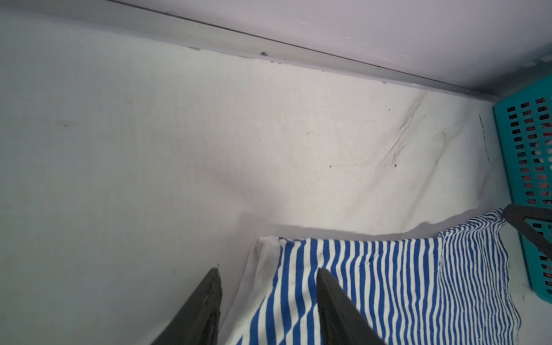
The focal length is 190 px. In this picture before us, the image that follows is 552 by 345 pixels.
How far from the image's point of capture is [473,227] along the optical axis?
0.721 feet

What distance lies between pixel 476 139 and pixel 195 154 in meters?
0.36

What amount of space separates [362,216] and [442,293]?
4.73 inches

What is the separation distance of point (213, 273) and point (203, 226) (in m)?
0.02

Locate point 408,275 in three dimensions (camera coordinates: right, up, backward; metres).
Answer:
(0.117, -0.085, -0.166)

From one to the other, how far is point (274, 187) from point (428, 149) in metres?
0.19

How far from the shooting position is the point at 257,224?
0.372 feet

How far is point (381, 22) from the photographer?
14.0 cm

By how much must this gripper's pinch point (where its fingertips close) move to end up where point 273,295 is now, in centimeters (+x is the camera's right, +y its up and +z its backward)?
(0.1, -1.8, -1.7)

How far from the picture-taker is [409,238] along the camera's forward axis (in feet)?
0.57

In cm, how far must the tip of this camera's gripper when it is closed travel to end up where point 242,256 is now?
2.1

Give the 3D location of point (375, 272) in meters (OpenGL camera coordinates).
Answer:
(0.080, -0.074, -0.149)

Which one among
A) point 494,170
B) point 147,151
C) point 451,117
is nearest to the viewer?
point 147,151

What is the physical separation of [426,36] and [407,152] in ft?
0.30

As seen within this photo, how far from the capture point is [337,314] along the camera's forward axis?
0.249 ft

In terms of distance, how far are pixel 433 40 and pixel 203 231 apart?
0.23 m

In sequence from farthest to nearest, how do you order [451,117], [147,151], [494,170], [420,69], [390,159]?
[494,170] → [451,117] → [420,69] → [390,159] → [147,151]

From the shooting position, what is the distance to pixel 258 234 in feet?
0.37

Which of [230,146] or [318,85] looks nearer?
[230,146]

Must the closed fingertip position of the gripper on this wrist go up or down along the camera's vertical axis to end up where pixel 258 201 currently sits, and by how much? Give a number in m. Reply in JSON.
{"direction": "up", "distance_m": 0.033}

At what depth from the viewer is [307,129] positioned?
0.14 m

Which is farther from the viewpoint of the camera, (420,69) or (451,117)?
(451,117)

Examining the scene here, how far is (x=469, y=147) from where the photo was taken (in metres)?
0.25

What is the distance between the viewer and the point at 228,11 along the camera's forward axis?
11.5cm

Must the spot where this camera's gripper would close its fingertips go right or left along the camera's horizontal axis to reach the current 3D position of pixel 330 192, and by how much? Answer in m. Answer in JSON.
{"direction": "right", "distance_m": 0.042}

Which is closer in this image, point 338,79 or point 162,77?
point 162,77

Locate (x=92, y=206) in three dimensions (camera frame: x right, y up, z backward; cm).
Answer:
(-7.7, -1.5, -8.3)
